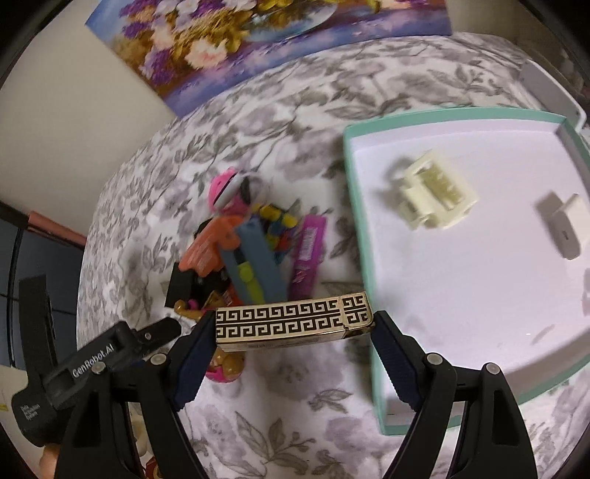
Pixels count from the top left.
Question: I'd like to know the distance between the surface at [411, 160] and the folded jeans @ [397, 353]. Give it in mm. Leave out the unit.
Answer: folded jeans not visible

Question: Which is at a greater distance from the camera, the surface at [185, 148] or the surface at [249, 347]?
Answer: surface at [185, 148]

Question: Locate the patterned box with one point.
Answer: [291, 321]

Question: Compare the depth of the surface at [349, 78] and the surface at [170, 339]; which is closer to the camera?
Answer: surface at [170, 339]

